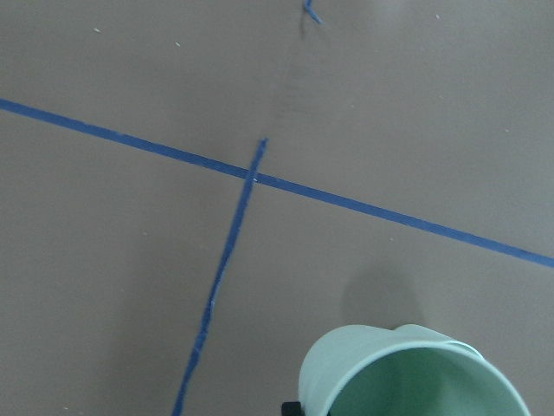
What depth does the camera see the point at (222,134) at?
0.303 m
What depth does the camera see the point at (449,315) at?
0.340 m
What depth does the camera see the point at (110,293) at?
0.300 m
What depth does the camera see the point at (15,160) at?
0.285 m
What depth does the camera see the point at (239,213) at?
0.309 m
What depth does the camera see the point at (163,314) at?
0.306 m
